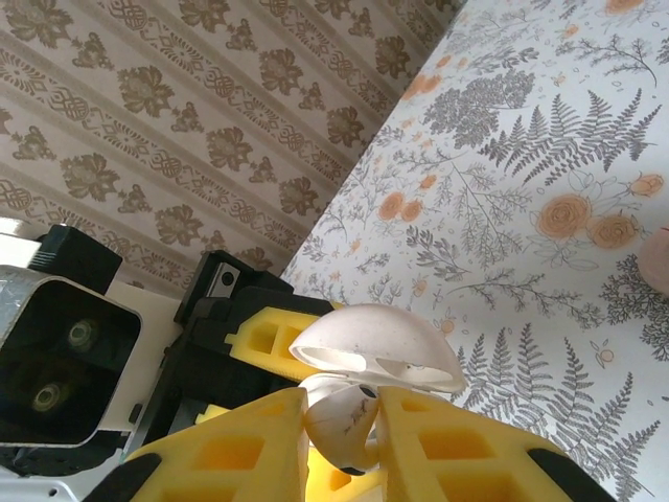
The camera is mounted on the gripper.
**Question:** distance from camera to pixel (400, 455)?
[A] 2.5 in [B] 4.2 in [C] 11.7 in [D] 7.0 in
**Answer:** [A] 2.5 in

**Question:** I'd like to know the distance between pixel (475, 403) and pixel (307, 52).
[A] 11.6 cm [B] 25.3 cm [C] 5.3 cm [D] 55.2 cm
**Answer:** [D] 55.2 cm

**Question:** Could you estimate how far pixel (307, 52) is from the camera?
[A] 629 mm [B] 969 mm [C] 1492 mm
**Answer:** [A] 629 mm

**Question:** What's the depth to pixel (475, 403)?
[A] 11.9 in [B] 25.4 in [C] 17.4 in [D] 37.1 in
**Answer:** [A] 11.9 in

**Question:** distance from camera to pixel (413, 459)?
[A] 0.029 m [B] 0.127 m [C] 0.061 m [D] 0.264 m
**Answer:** [C] 0.061 m

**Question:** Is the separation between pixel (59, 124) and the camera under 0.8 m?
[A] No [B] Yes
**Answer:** [B] Yes

